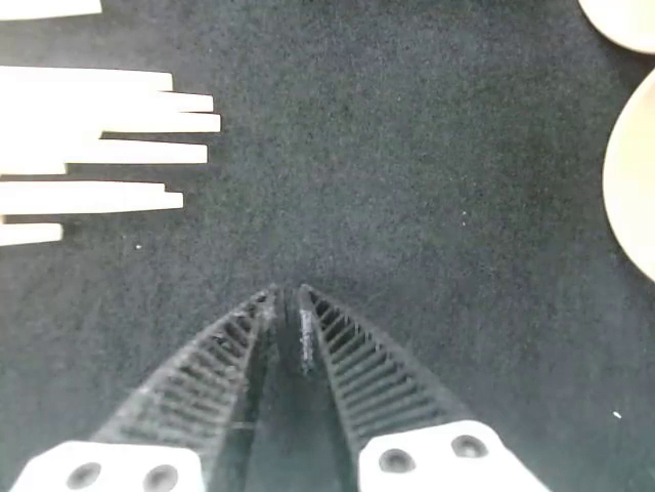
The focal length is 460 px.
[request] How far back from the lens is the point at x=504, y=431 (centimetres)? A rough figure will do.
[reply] 14 cm
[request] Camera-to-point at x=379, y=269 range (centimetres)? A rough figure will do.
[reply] 14 cm
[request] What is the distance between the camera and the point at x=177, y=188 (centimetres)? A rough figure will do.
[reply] 14 cm
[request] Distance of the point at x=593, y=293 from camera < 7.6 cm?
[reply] Nope
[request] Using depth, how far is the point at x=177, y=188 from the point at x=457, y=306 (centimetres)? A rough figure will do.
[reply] 9 cm
